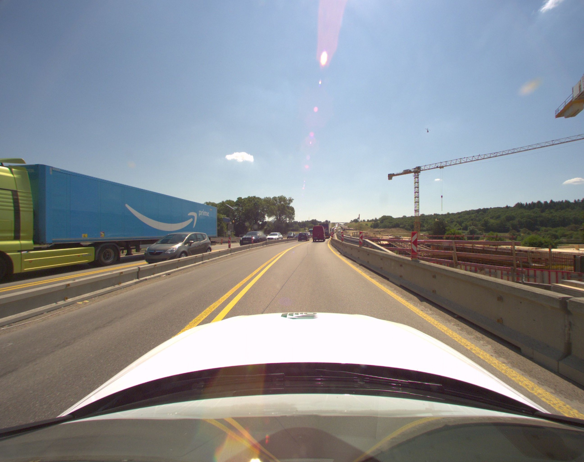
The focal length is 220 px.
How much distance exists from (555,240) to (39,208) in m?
96.5

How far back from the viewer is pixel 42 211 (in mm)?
7885

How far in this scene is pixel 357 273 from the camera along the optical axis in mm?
7955

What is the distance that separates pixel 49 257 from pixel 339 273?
10.7 m

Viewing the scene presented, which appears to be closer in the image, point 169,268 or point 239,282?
point 239,282

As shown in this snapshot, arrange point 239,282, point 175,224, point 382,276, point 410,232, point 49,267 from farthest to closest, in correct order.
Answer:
1. point 175,224
2. point 49,267
3. point 382,276
4. point 239,282
5. point 410,232

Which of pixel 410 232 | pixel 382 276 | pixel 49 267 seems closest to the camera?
pixel 410 232

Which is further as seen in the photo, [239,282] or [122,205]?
[122,205]

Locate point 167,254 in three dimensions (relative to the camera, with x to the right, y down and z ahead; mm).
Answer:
(-6087, 1177, 10382)

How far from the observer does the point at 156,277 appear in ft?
24.1

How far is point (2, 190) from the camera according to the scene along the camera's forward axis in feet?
22.8

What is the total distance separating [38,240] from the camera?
25.6 ft

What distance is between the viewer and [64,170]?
8.62m

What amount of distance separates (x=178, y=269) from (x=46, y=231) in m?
4.76

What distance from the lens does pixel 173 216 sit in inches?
591

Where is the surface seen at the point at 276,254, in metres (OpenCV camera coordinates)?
(-1.38, 1.70, 15.49)

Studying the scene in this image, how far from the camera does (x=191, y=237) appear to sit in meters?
14.0

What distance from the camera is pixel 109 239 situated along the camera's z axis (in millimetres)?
10463

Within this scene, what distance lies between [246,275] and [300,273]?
1924mm

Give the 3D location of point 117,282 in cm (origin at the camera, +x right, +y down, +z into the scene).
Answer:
(-471, 138, 577)

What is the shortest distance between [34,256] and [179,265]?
462 cm

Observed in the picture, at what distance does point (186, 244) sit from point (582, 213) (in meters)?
94.9

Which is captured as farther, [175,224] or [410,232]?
[175,224]
